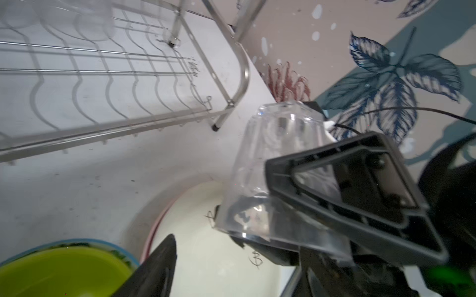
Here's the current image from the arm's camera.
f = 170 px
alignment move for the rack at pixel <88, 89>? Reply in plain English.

I'd say 23.0 cm to the left and 4.3 cm up.

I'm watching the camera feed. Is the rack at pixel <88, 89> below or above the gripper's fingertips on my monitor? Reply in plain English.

In the frame, the rack at pixel <88, 89> is above the gripper's fingertips.

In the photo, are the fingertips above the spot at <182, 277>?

Yes.

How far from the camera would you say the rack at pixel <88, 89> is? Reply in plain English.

Approximately 26.2 cm.

